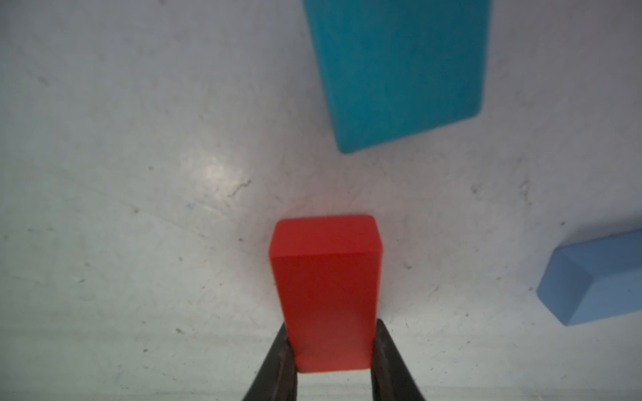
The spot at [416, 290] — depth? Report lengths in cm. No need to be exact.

9 cm.

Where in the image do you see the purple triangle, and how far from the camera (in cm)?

I can't tell, because I don't see any purple triangle.

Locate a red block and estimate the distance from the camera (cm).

[326, 278], 6 cm

